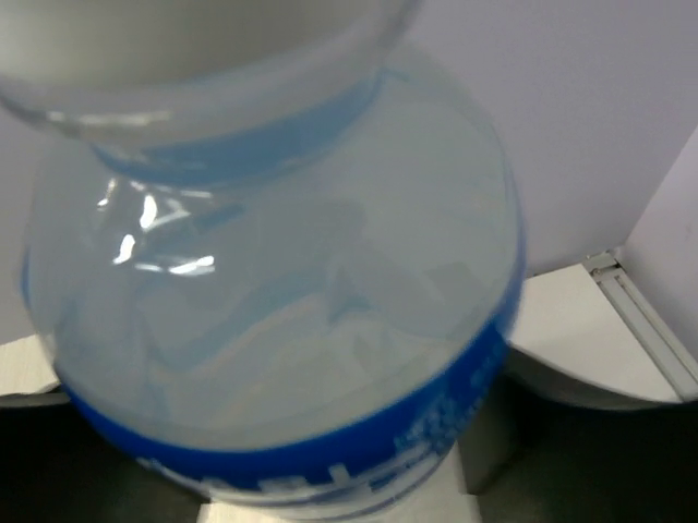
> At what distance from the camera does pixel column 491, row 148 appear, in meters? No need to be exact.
0.41
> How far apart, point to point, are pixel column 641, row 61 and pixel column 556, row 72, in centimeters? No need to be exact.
9
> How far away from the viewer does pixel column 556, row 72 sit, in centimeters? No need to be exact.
36
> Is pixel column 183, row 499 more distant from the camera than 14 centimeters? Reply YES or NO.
NO
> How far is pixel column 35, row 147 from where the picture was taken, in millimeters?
299
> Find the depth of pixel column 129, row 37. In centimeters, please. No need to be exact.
27
